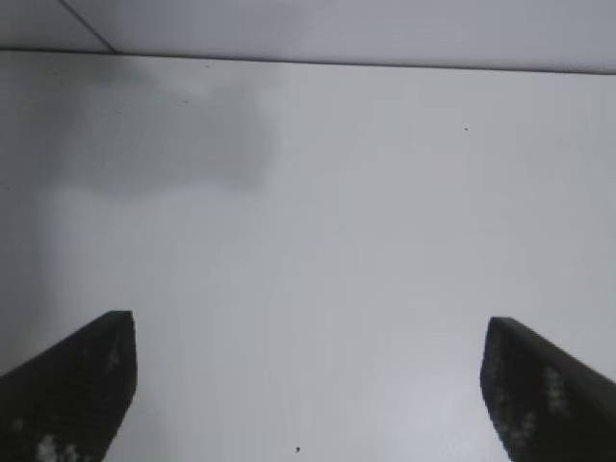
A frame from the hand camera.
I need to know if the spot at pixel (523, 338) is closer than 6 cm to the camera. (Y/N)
N
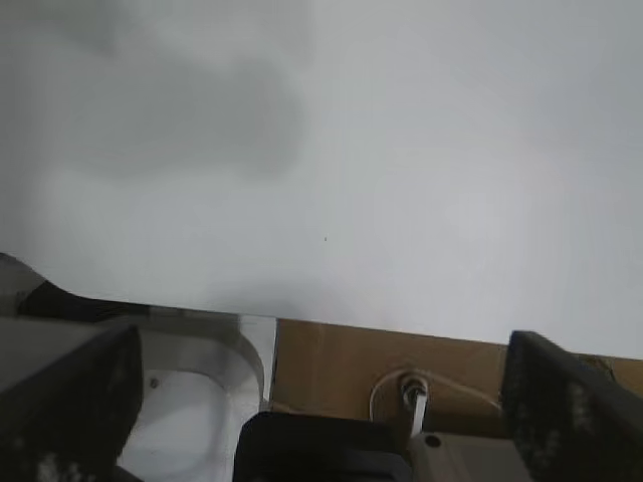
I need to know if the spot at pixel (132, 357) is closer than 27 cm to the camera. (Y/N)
Y
